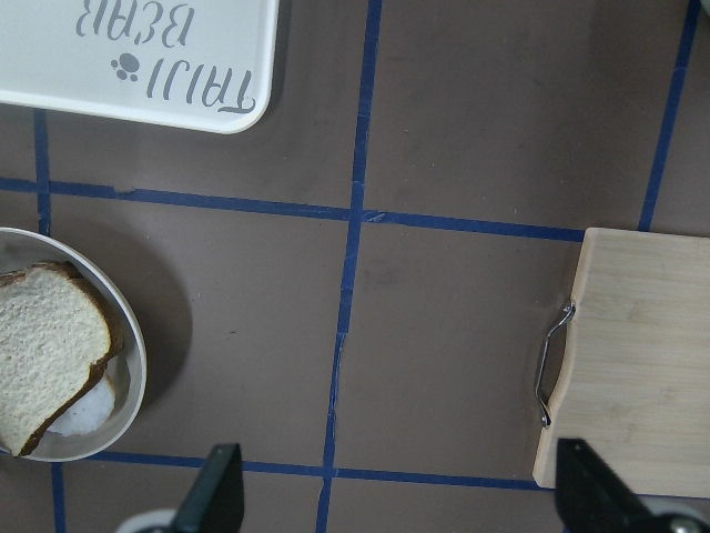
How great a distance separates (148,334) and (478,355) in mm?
283

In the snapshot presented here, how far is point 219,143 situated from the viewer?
398 millimetres

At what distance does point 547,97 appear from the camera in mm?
395

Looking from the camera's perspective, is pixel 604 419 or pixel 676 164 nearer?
pixel 676 164

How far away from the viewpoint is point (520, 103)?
39.6 cm

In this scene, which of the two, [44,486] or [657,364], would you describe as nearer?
[657,364]

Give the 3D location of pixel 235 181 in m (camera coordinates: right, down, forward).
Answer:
(-0.096, -0.067, 0.406)

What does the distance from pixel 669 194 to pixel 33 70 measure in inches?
19.72

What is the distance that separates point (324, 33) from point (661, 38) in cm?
25.4

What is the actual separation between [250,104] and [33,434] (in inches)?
12.53

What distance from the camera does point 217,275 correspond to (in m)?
0.42

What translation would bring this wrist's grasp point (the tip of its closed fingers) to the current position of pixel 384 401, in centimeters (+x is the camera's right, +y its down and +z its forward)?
(1.2, 6.2, 29.7)

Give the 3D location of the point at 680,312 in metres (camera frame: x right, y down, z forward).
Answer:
(0.267, 0.038, 0.425)

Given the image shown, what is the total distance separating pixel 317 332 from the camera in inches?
17.29

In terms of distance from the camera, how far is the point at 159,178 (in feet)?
1.32

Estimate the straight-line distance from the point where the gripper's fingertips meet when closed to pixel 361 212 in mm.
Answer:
273

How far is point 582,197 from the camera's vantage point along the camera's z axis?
1.362ft

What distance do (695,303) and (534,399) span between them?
0.503 ft

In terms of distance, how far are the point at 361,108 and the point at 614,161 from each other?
205 millimetres

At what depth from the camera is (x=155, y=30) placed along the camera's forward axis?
14.78 inches

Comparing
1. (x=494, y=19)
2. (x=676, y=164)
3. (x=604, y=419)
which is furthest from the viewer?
(x=604, y=419)

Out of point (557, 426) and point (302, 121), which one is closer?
point (302, 121)

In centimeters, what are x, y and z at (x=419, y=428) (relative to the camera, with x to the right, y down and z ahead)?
(5.6, 14.5, 46.5)

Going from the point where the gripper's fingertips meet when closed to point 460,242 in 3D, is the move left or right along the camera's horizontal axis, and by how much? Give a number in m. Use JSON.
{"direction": "right", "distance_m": 0.073}

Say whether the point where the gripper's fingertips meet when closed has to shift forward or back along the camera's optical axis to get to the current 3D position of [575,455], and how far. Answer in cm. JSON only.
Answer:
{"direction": "back", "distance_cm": 2.7}

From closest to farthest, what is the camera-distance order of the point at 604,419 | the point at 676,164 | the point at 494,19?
the point at 494,19
the point at 676,164
the point at 604,419

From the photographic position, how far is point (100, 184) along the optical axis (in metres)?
0.40
